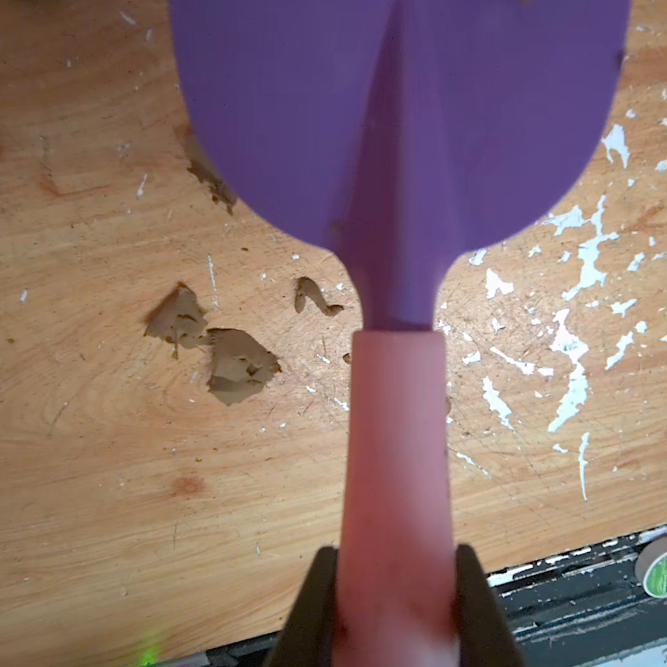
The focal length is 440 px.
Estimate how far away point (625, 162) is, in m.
0.202
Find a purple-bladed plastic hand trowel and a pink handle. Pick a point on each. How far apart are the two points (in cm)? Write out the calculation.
Purple-bladed plastic hand trowel: at (401, 101), depth ≈ 7.5 cm
Pink handle: at (396, 637), depth ≈ 6.2 cm
Difference across the image ≈ 7.8 cm
Depth difference = 7.5 - 6.2 = 1.3 cm
Straight-line distance = sqrt(difference across the image^2 + depth difference^2) = sqrt(7.8^2 + 1.3^2) = 7.9 cm
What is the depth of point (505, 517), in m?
0.270
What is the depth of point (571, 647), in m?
0.331
